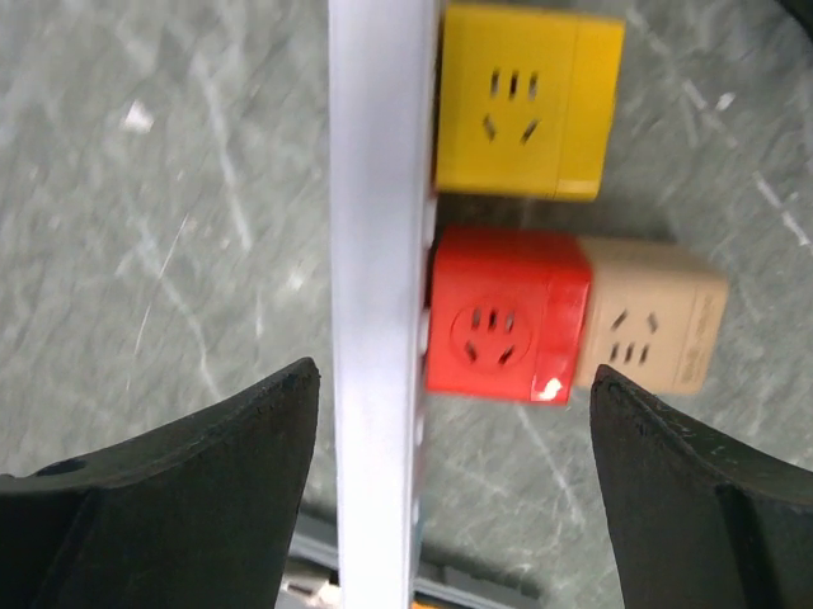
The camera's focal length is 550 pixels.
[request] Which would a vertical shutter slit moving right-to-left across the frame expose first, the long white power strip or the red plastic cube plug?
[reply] The red plastic cube plug.
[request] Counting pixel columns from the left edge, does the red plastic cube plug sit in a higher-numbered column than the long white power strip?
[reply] Yes.
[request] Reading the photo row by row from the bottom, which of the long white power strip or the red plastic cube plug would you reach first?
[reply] The red plastic cube plug.
